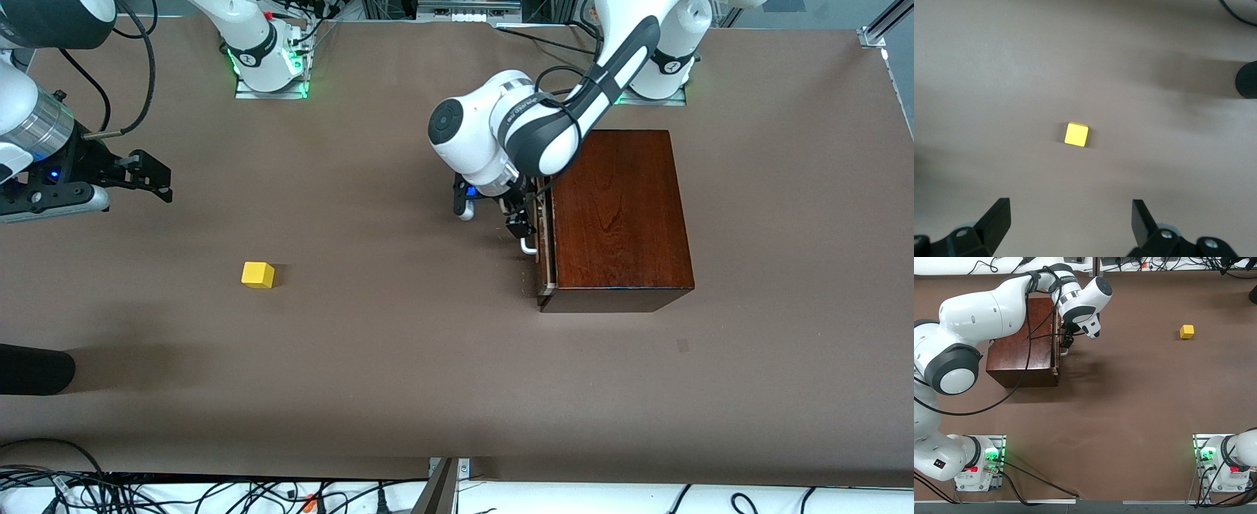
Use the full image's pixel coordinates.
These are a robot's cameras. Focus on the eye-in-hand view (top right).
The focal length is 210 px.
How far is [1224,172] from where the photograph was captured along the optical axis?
0.571 m

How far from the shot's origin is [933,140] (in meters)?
0.559

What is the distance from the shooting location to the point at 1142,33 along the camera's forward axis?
528 mm

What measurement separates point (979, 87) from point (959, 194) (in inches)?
11.93

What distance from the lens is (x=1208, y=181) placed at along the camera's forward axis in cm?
57.4

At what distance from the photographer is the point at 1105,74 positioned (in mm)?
540

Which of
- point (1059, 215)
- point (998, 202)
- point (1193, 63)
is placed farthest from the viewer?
point (1059, 215)

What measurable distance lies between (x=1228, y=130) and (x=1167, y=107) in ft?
0.593

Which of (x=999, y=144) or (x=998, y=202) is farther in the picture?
(x=999, y=144)

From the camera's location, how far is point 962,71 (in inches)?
21.18

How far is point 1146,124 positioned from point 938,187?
59.9cm

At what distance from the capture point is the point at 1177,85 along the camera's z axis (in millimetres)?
544

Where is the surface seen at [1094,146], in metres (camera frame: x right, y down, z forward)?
(0.022, 0.045, 0.562)

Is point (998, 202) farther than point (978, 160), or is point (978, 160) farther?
point (978, 160)

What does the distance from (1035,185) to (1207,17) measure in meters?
0.631

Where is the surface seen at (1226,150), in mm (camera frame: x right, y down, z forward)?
(384, 59, 564)

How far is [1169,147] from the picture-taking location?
0.563 m
